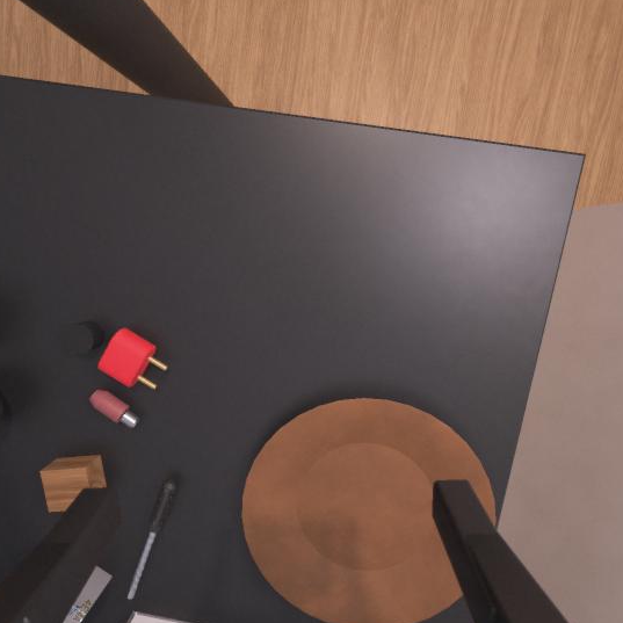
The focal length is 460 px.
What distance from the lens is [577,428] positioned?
616mm

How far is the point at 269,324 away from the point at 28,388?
0.221m

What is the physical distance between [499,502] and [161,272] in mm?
338

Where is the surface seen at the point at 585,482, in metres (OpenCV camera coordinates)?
(0.341, 0.213, 0.579)

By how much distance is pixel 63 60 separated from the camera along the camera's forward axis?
1.130 meters

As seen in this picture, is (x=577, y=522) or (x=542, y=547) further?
(x=542, y=547)

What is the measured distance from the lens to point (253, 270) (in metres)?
0.372

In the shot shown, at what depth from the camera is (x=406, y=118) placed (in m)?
1.089

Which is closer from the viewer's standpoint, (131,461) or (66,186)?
(66,186)

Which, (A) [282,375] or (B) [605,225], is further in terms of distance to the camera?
(B) [605,225]

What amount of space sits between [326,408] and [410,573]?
165mm

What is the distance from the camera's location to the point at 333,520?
39.6 cm

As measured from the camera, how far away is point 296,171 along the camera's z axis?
35.7cm

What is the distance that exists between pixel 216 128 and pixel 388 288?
0.182 metres

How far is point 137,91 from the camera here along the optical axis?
1127mm

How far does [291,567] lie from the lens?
0.396m

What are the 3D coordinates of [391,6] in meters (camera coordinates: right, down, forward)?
(0.181, -0.693, 1.055)
